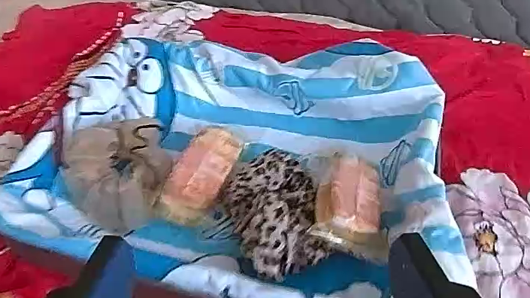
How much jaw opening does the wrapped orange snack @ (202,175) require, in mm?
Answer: Best guess: 39 millimeters.
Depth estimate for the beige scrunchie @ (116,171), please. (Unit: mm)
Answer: The camera is 334 millimeters from the beige scrunchie @ (116,171).
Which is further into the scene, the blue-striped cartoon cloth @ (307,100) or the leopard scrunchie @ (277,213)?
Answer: The farther one is the blue-striped cartoon cloth.
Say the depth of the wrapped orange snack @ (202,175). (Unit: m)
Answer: 0.330 meters from the camera.
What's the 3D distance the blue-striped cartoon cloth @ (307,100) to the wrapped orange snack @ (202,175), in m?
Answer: They're about 0.121 meters apart.
